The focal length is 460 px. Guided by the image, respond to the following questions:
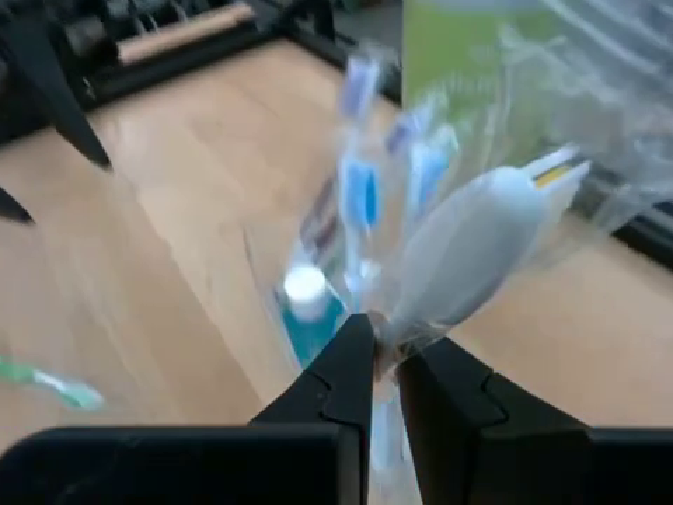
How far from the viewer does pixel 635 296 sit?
1.082ft

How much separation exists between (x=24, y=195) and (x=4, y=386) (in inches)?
9.34

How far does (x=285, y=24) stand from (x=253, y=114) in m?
0.208

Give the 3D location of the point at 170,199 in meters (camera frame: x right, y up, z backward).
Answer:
(-0.166, 0.052, -0.453)

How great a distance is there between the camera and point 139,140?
53.1 cm

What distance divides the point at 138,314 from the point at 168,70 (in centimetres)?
39.6

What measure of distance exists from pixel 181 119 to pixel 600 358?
1.650 feet

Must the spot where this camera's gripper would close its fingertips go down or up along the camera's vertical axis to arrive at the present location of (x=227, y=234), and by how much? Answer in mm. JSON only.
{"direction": "up", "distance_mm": 35}

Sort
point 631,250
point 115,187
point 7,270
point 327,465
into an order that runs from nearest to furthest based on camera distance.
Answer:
point 327,465 → point 631,250 → point 7,270 → point 115,187

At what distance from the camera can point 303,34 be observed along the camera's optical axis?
2.138 feet

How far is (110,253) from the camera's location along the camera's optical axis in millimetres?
410

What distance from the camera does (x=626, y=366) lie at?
0.295 meters

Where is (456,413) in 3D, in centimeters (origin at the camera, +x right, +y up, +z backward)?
(1.7, -2.3, -6.3)

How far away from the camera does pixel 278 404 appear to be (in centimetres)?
6.4

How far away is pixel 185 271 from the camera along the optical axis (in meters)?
0.387

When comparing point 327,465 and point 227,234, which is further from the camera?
point 227,234

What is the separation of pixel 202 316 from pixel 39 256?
0.612 feet

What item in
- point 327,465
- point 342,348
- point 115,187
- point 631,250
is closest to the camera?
point 327,465

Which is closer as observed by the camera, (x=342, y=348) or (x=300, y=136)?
(x=342, y=348)

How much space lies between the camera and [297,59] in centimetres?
63.4

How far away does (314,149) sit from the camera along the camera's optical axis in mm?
489

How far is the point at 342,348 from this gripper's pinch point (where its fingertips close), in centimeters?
2.8

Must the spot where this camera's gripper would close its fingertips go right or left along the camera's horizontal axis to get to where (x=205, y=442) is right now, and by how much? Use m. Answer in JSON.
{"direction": "left", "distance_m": 0.021}

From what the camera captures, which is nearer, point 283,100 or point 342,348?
point 342,348

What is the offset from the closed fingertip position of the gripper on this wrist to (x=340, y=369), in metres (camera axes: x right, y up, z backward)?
(-0.010, 0.000, 0.035)

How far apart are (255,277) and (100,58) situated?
18.9cm

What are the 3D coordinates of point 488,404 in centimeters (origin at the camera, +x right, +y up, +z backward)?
(2.1, -2.1, -6.3)
